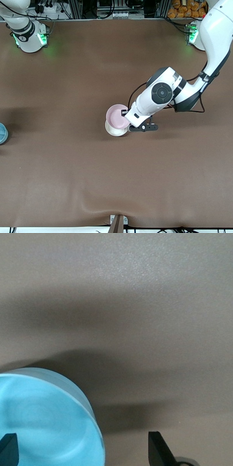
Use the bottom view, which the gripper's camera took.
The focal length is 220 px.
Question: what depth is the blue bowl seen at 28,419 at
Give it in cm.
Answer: 18.6 cm

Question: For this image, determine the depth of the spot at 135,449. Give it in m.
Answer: 0.197 m

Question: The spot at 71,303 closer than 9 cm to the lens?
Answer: No

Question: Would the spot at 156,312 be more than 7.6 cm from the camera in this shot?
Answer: Yes

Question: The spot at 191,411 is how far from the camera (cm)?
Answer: 18.8 cm

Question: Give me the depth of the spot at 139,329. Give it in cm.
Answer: 17.1 cm

